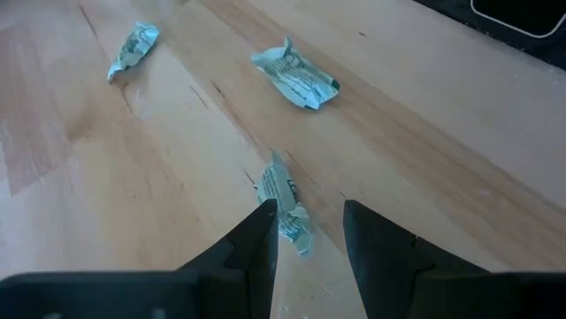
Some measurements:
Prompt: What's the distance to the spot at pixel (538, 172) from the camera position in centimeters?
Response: About 12.2 centimeters.

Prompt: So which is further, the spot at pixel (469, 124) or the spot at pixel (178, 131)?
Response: The spot at pixel (178, 131).

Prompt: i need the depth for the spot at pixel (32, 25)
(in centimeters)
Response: About 27.0 centimeters.

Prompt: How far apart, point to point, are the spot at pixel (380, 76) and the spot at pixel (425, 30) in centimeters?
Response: About 4.5 centimeters.

